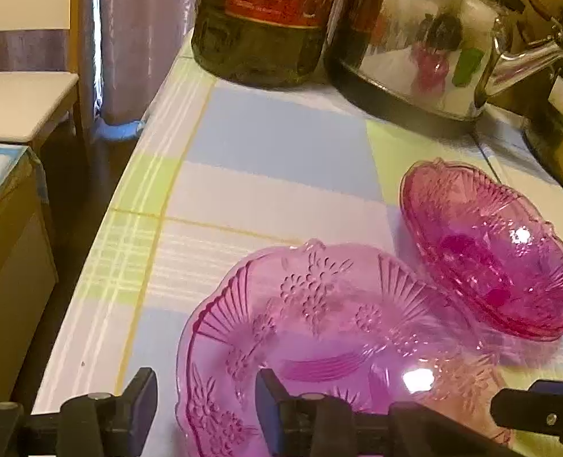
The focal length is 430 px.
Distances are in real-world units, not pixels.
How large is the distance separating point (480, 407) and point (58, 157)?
1.504 meters

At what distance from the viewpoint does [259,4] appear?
405 millimetres

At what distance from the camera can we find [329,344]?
225mm

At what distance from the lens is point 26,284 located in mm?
850

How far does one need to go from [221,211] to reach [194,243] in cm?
4.1

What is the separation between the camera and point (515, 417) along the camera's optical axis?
16.4 centimetres

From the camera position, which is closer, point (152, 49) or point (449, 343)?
point (449, 343)

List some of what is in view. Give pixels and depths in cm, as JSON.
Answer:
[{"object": "bench", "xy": [277, 140], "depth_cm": 40.3}]

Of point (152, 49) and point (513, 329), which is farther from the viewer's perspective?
point (152, 49)

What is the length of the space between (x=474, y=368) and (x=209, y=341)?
143 mm

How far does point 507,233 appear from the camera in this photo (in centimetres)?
35.9

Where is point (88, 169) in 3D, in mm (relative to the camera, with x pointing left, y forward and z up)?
(695, 1438, 229)

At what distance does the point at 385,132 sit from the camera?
476mm

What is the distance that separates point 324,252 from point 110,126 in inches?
63.64

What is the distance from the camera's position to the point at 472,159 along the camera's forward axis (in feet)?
1.623

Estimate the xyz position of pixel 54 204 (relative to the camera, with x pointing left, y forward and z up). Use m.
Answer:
(0.747, 1.280, 0.094)

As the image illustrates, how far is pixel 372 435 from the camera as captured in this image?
9.2 centimetres

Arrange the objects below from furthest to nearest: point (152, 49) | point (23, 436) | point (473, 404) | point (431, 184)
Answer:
point (152, 49) → point (431, 184) → point (473, 404) → point (23, 436)
